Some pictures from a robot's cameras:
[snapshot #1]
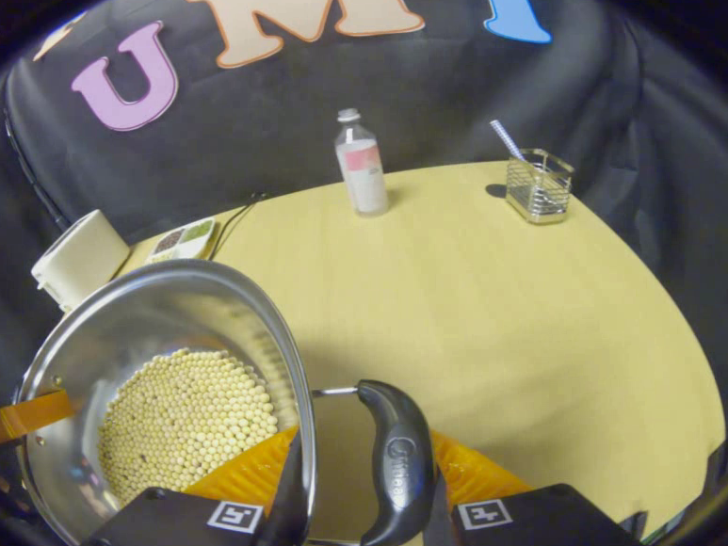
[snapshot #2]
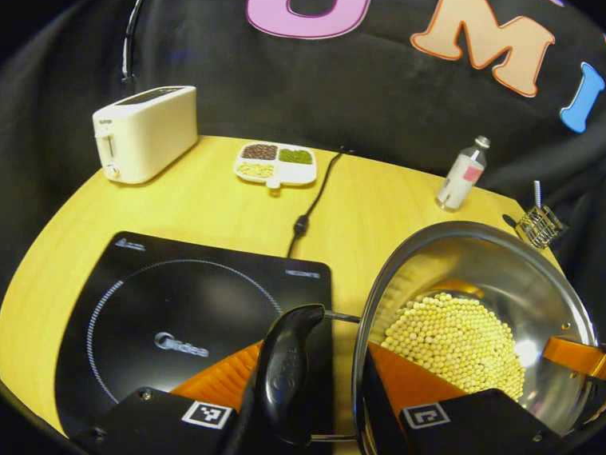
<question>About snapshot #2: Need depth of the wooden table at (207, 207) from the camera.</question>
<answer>0.387 m</answer>
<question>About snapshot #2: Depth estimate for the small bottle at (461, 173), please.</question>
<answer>0.418 m</answer>
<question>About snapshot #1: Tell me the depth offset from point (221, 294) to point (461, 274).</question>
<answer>0.187 m</answer>
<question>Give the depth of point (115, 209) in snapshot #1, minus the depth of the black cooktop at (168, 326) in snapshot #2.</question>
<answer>0.389 m</answer>
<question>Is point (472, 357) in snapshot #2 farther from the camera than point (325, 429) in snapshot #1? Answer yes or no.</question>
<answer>no</answer>
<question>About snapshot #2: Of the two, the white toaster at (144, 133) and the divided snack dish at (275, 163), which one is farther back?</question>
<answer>the divided snack dish</answer>
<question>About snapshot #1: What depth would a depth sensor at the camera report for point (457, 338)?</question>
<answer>0.294 m</answer>
